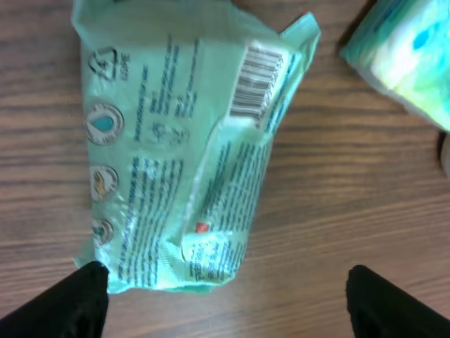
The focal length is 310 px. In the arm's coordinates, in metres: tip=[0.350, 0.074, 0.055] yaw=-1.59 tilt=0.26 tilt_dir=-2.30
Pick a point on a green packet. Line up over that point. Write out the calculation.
Green packet: at (193, 73)
Going straight down, the gripper lands at: (222, 220)
Offset right in the image ≈ -0.006 m
Offset up in the image ≈ 0.055 m
Image right, in the arm's axes = (cos(yaw), sin(yaw)) = (cos(-1.59), sin(-1.59)) = (-0.019, -1.000)
Image up, in the arm's axes = (-sin(yaw), cos(yaw)) = (1.000, -0.019)
Move = offset right · image right + offset up · image up = -0.006 · (-0.019, -1.000) + 0.055 · (1.000, -0.019) = (0.055, 0.005) m
Target = tip + move = (0.350, 0.074) + (0.055, 0.005) = (0.405, 0.079) m
Distance to move = √(0.055² + 0.005²) = 0.055 m
Already lined up (within 0.02 m)? 0.055 ≥ 0.02, so no
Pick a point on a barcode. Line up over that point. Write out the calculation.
Barcode: at (263, 60)
Going straight down, the gripper lands at: (222, 220)
Offset right in the image ≈ 0.016 m
Offset up in the image ≈ 0.056 m
Image right, in the arm's axes = (cos(yaw), sin(yaw)) = (cos(-1.59), sin(-1.59)) = (-0.019, -1.000)
Image up, in the arm's axes = (-sin(yaw), cos(yaw)) = (1.000, -0.019)
Move = offset right · image right + offset up · image up = 0.016 · (-0.019, -1.000) + 0.056 · (1.000, -0.019) = (0.056, -0.017) m
Target = tip + move = (0.350, 0.074) + (0.056, -0.017) = (0.406, 0.057) m
Distance to move = √(0.056² + (-0.017)²) = 0.059 m
Already lined up (within 0.02 m)? 0.059 ≥ 0.02, so no
